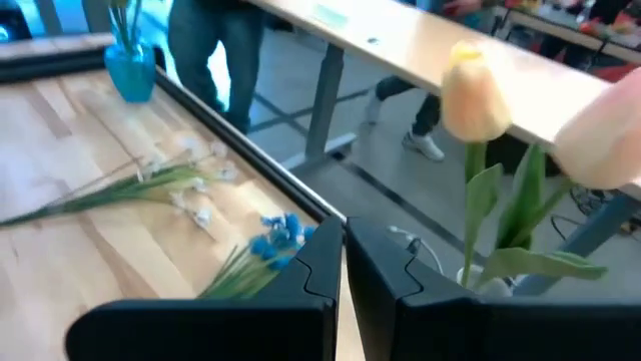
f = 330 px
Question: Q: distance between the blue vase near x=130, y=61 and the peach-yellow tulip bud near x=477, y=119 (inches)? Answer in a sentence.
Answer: Measured in 3D, the distance from the blue vase near x=130, y=61 to the peach-yellow tulip bud near x=477, y=119 is 23.5in.

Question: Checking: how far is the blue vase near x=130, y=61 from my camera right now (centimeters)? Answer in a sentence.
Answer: The camera sees the blue vase near x=130, y=61 at a depth of 55.8cm.

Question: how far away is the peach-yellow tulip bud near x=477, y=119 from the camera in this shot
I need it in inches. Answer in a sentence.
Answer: From where the picture was taken, the peach-yellow tulip bud near x=477, y=119 is about 5.9in away.

